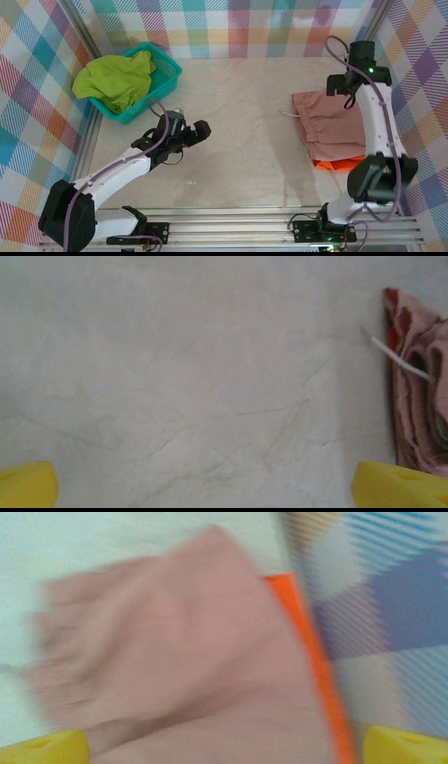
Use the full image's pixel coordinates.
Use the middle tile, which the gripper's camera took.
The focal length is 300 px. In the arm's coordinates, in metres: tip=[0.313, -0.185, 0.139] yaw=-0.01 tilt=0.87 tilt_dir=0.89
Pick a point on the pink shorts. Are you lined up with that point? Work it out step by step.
Pink shorts: pixel (419, 402)
Where the gripper would land if it went straight down: (92, 449)
Error right in the image ≈ 0.400 m
Error up in the image ≈ 0.039 m
Image right, in the arm's axes = (cos(yaw), sin(yaw)) = (cos(-0.01), sin(-0.01)) = (1.000, -0.010)
Image up, in the arm's axes = (-sin(yaw), cos(yaw)) = (0.010, 1.000)
Move = error right × image right + error up × image up = 0.400 × (1.000, -0.010) + 0.039 × (0.010, 1.000) = (0.400, 0.035) m
New position = tip + move = (0.313, -0.185) + (0.400, 0.035) = (0.713, -0.150) m
Length of the move = √(0.400² + 0.035²) = 0.402 m
Lined up (within 0.02 m)? 0.402 ≥ 0.02, so no
